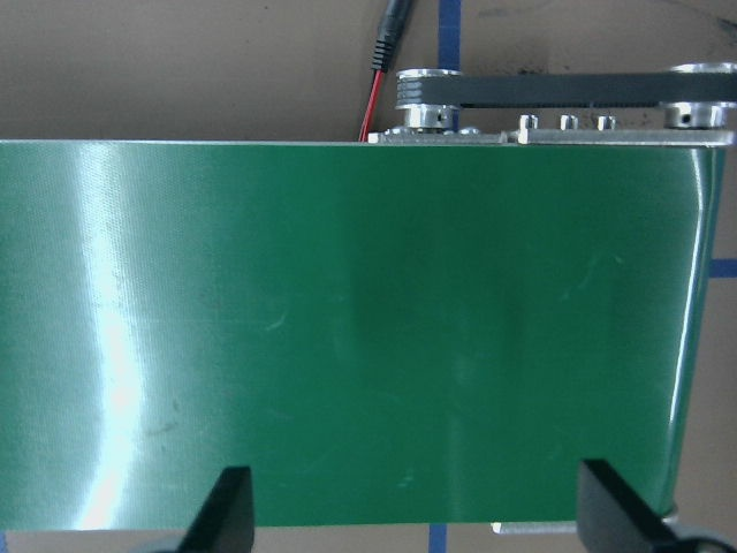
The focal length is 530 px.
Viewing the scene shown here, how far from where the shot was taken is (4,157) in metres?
0.184

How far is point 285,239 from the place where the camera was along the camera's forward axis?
0.640ft

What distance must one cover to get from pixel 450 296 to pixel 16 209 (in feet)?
0.524

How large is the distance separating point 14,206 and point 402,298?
14.3cm

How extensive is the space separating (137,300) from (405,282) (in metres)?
0.100

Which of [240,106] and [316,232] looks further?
[240,106]

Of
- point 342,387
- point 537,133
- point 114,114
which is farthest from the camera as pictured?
point 114,114

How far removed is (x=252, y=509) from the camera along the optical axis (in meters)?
0.145

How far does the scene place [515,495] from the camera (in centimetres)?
21.9

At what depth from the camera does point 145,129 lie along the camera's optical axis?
0.245 meters

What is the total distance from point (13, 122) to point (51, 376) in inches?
4.83

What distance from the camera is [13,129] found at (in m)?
0.243

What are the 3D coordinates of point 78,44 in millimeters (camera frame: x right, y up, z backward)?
(-131, 103, -236)

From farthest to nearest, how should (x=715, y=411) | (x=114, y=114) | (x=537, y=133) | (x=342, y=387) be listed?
1. (x=715, y=411)
2. (x=114, y=114)
3. (x=342, y=387)
4. (x=537, y=133)

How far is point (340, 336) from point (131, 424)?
0.290 ft

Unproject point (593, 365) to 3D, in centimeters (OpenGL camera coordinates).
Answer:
(8.7, -3.6, -21.0)

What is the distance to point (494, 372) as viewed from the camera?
209 millimetres

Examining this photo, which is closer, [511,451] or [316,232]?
[316,232]

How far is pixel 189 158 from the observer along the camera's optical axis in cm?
18.7

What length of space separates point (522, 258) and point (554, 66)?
0.106 m

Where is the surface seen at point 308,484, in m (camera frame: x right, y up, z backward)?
(-0.026, -0.084, -0.214)

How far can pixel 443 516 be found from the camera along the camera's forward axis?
219 mm

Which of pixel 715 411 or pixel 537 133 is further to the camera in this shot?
pixel 715 411
